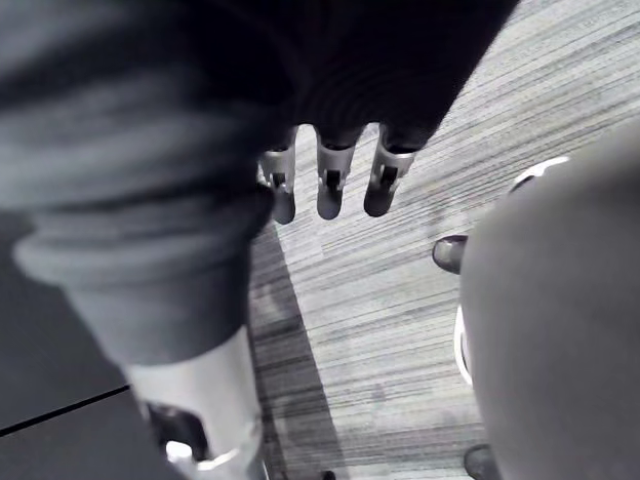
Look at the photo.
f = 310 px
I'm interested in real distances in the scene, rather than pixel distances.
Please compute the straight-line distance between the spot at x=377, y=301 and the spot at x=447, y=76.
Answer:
About 20.6 inches
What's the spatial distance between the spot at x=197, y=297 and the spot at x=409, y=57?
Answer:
About 2.6 inches
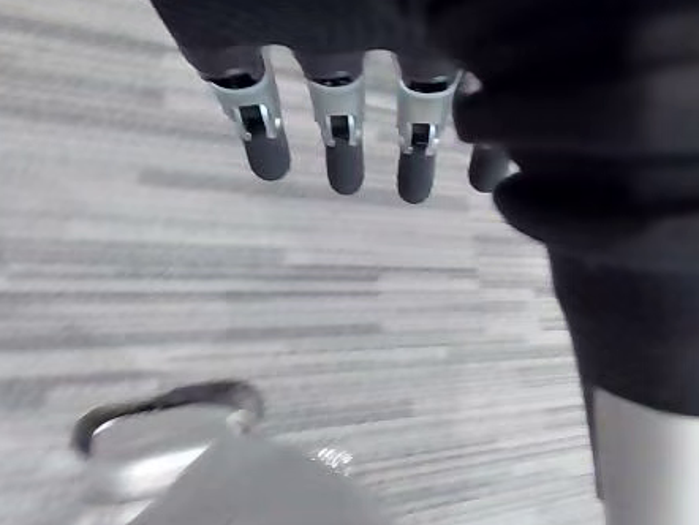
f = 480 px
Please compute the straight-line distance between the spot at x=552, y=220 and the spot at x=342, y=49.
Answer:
About 2.3 inches
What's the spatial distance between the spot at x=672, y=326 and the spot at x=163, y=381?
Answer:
About 20.4 inches
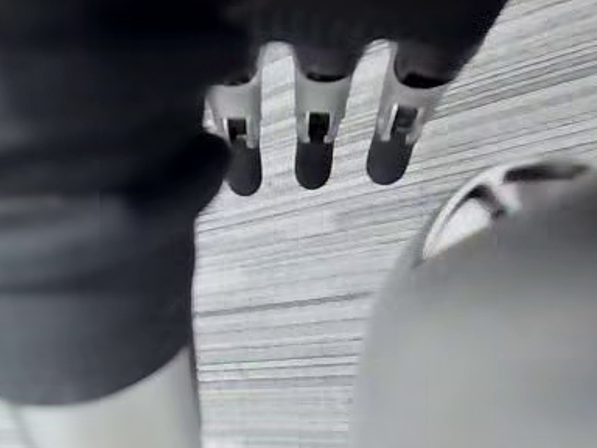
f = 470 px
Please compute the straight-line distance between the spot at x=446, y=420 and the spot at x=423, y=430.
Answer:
About 0.3 inches
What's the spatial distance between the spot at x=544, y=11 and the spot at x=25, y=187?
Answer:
About 22.1 inches
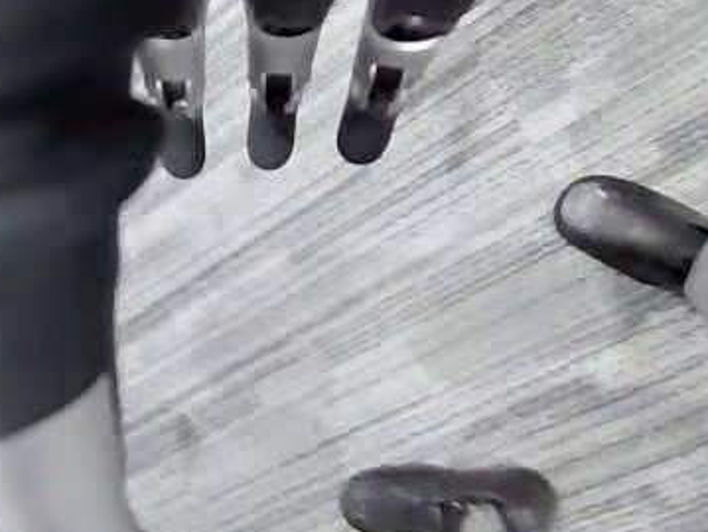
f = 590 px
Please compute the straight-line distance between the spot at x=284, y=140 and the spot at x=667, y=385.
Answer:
About 20.7 inches
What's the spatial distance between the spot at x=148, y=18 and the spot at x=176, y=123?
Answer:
About 3.6 inches
